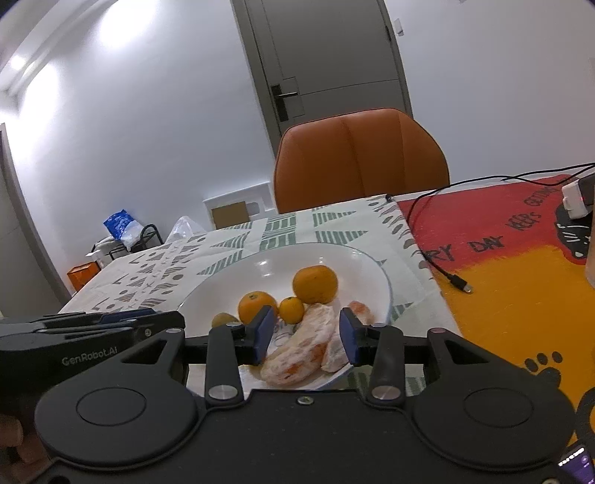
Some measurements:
How wide does the yellow fruit seen at (315, 285) measure? Measure in meters. about 0.042 m
Which one is less deep in the scene, the white plate or the yellow fruit seen at (315, 285)? the yellow fruit
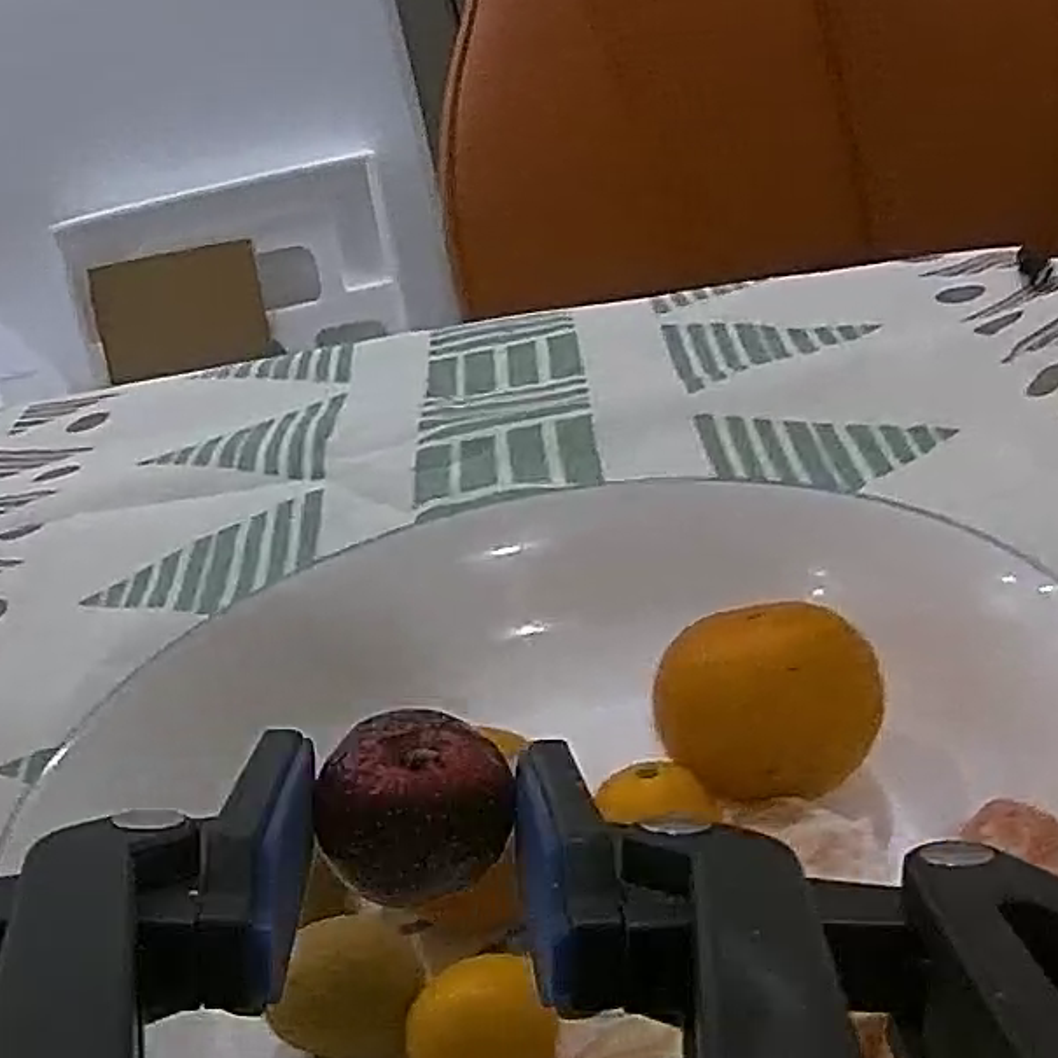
Which one is less deep in the scene, the yellow fruit seen at (759, 698) or the dark purple fruit seen at (410, 808)? the dark purple fruit
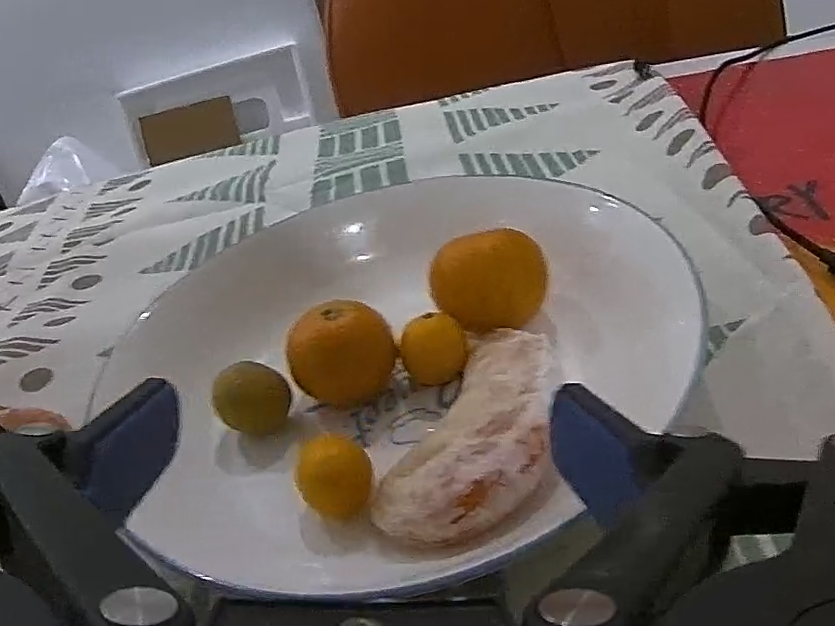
Which one is less deep in the scene, the small yellow fruit seen at (330, 471) or the yellow-green fruit seen at (252, 399)? the small yellow fruit
